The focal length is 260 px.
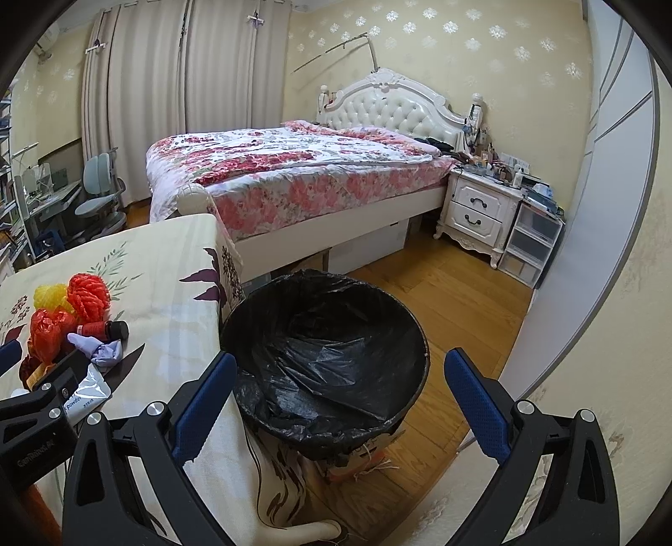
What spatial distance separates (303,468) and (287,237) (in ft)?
2.54

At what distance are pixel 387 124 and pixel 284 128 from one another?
3.269ft

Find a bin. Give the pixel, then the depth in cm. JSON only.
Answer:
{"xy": [324, 357], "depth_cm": 38.9}

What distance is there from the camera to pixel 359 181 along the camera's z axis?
1.02m

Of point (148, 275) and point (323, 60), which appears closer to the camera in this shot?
point (148, 275)

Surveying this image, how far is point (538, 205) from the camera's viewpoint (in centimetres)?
116.8

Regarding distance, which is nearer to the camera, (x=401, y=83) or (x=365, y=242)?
(x=365, y=242)

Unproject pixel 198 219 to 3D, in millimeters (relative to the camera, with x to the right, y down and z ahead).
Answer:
(-259, -116, 413)

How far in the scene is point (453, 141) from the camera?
1.70 metres

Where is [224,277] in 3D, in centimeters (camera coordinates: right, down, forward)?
(-18.5, -0.8, 38.9)

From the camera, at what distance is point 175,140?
1474 millimetres

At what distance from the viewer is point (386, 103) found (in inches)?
76.63

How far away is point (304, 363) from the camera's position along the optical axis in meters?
0.38

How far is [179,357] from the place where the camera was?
7.62 inches

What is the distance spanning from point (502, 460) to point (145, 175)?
3.15 metres

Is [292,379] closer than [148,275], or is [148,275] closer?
[148,275]

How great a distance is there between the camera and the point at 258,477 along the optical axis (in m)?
0.15

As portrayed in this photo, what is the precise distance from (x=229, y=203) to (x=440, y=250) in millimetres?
1440
